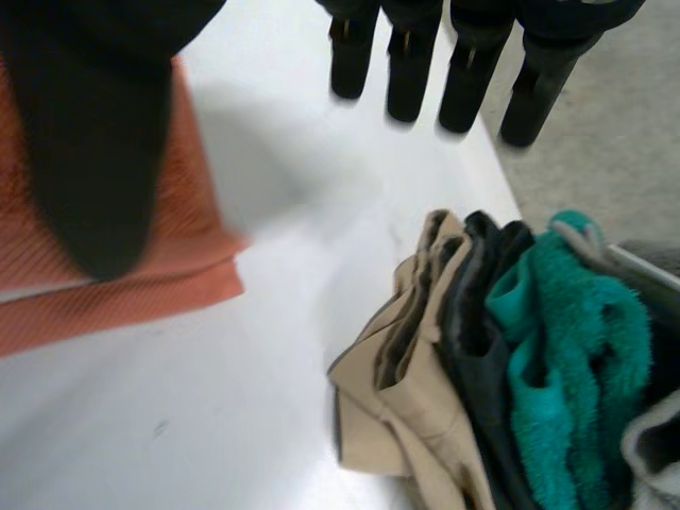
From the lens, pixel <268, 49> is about 247 mm away.
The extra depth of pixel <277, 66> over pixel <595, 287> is 63 mm.
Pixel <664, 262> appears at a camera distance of 195 mm.
